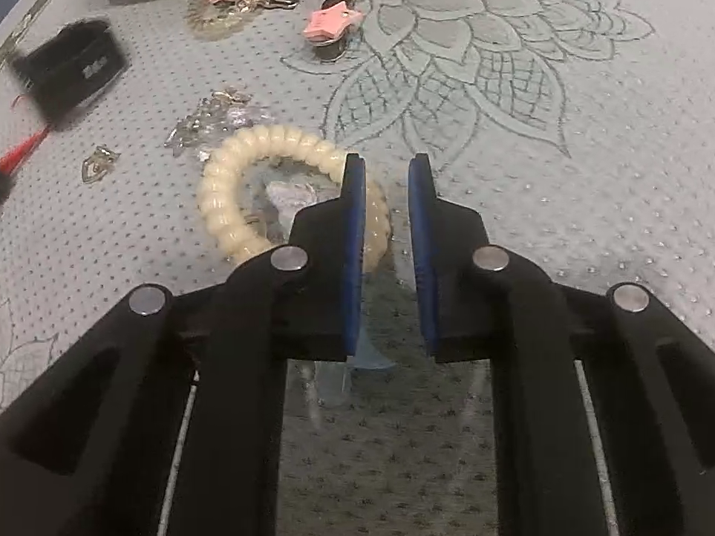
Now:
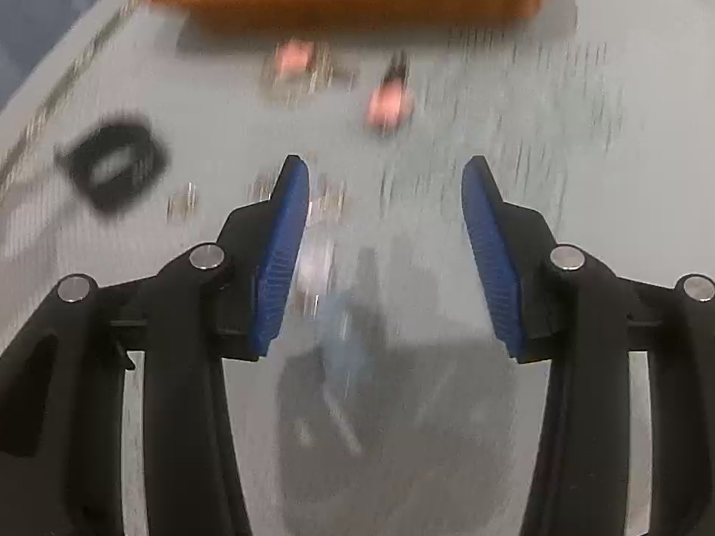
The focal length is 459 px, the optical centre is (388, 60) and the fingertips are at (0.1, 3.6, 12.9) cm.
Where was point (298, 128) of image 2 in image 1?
[230, 58]
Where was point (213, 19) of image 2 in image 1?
out of view
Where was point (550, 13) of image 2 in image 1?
out of view
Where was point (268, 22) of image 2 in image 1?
out of view
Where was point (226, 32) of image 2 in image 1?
out of view
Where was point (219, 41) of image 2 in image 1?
out of view
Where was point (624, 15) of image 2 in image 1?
out of view
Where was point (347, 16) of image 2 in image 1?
out of view
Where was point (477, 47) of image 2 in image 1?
out of view
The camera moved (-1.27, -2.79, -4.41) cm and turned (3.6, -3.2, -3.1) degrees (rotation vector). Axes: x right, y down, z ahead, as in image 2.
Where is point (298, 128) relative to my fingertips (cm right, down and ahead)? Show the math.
In image 1: (230, 58)
Lens distortion: small
With the camera's turn undone = (230, 58) rotated by (-3.6, 3.2, 3.1) degrees = (258, 79)
Parallax in y = 79 − 128 = -49 px
Pixels from centre = 79 − 60 = 19 px
Depth = (focal length × move down − pixels from centre × move ahead) / parallax = (459 × (-2.79) − 19 × (-4.41)) / (-49) = (-1280.61 − (-83.79)) / (-49) = -1196.82 / (-49) = 24.4 cm
Right of the camera = (x − centre x) × depth / focal length = (298 − 388) × 24.4 / 459 = -4.8 cm
Down from the camera = (y − centre y) × depth / focal length = (128 − 60) × 24.4 / 459 = 3.6 cm
Offset = (right, down, depth) − fingertips = (-4.8, 3.6, 24.4) − (0.1, 3.6, 12.9) = (-4.9, 0.0, 11.5) cm
Between the fingers? no
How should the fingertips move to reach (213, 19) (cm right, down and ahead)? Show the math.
In image 1: out of view, so can't triangulate
Depth ≈ 29.7 cm
Right of the camera ≈ -11.9 cm
Down from the camera ≈ -2.8 cm
Offset = (right, down, depth) − fingertips = (-11.9, -2.8, 29.7) − (0.1, 3.6, 12.9) = (-12.0, -6.4, 16.8) cm
Between the fingers? no
